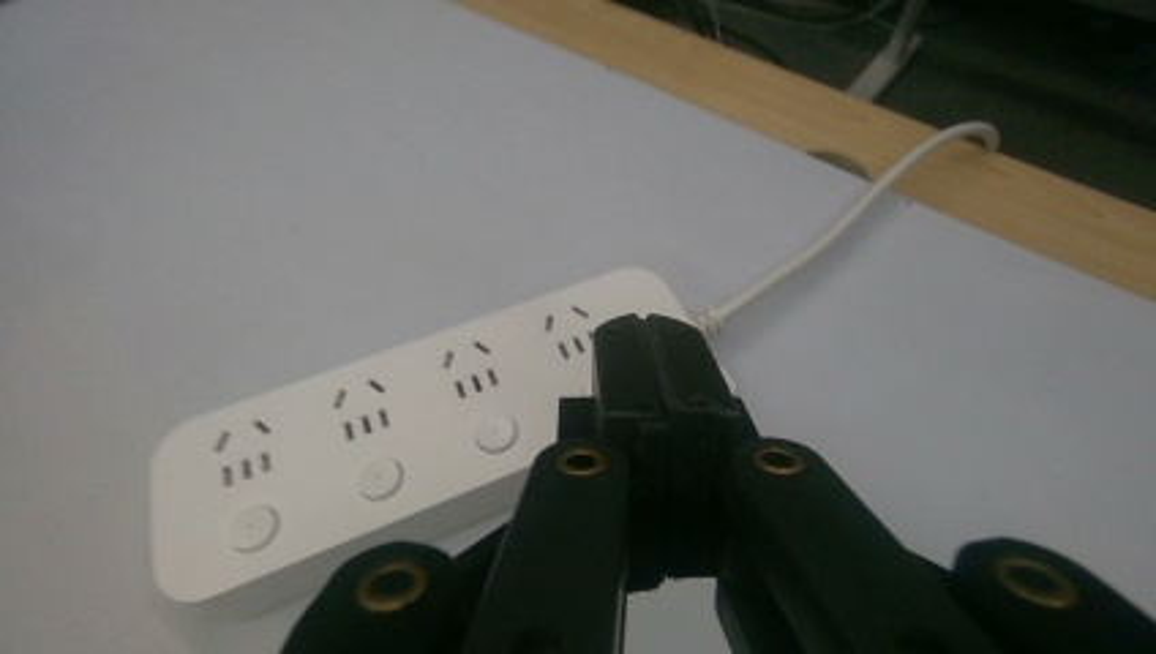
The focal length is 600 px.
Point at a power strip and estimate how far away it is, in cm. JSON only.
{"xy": [374, 456], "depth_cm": 21.2}
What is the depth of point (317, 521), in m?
0.198
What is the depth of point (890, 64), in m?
1.556
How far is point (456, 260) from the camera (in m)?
0.302
